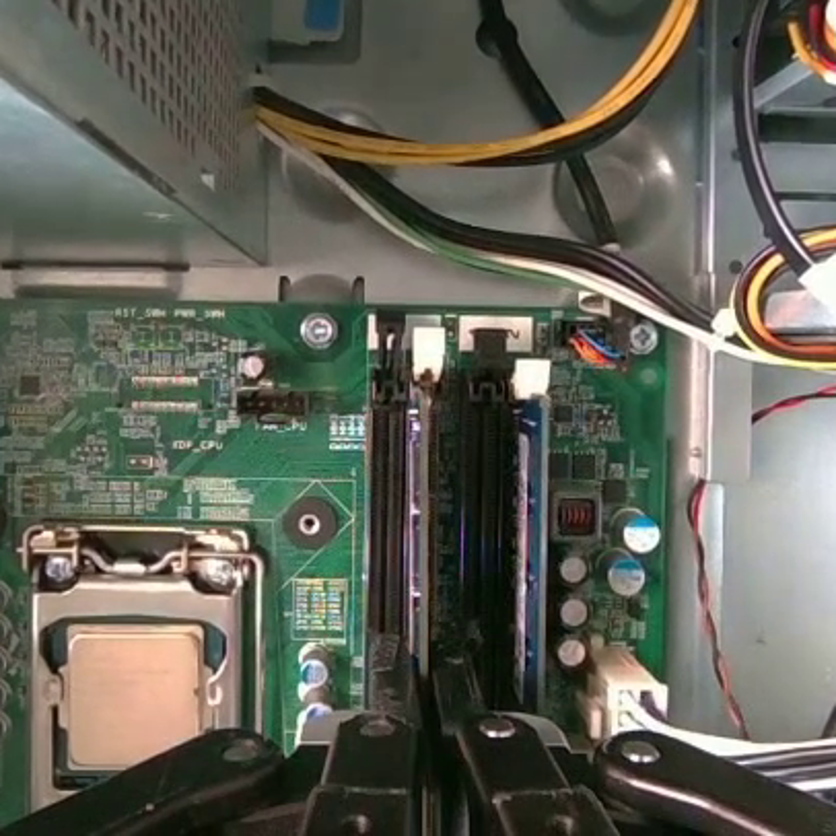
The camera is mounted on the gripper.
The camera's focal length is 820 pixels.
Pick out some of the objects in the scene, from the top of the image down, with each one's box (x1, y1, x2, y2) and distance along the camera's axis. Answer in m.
- thin red wire: [688, 480, 752, 739]; 0.192 m
- blue capacitor: [612, 509, 661, 554]; 0.176 m
- silver cpu processor: [21, 525, 266, 809]; 0.178 m
- blue capacitor: [597, 550, 647, 599]; 0.176 m
- white power connector: [581, 647, 667, 741]; 0.163 m

